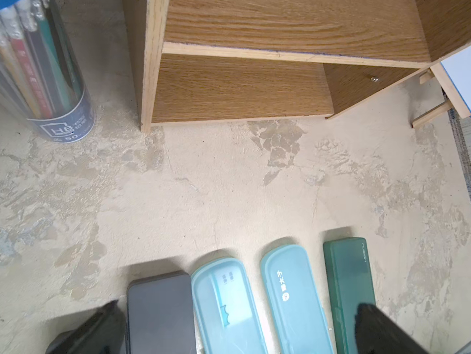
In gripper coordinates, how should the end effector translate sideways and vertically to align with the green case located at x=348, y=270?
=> To line the gripper up with the green case located at x=348, y=270 in its own frame, it should move 0.16 m to the right and 0.20 m down.
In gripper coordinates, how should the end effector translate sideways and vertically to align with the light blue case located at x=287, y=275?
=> The gripper should go 0.06 m to the right and 0.18 m down.
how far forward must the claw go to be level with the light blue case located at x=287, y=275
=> 0.18 m ahead.
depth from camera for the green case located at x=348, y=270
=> 0.37 m.
